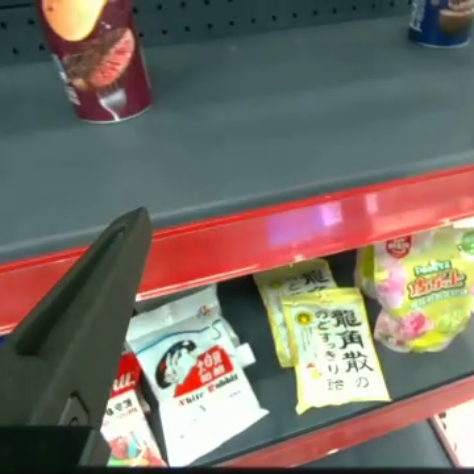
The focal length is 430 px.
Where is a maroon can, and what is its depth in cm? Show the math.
Pixel: (87, 25)
Edges: (56, 65), (139, 47)
Size in the image = √((139 − 56)² + (65 − 47)²) = 85 px
True size ≈ 6.2 cm
Depth = focal length × true size / size in the image = 430 × 6.2 / 85 = 31.4 cm
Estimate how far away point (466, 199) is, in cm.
31.0
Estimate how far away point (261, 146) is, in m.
0.318
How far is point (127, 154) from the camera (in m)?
0.316
